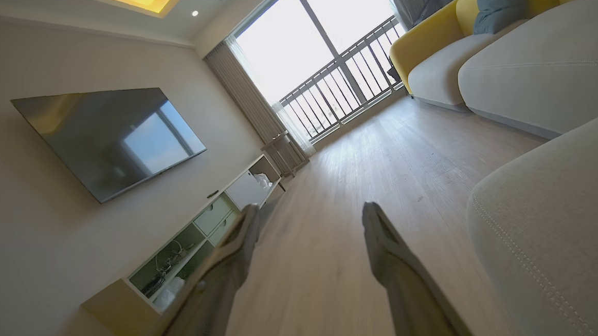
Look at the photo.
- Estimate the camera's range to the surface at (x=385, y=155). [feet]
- about 5.9 feet
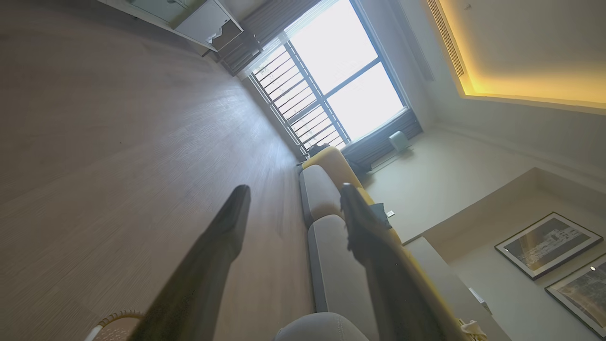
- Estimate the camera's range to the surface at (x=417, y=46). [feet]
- about 10.2 feet
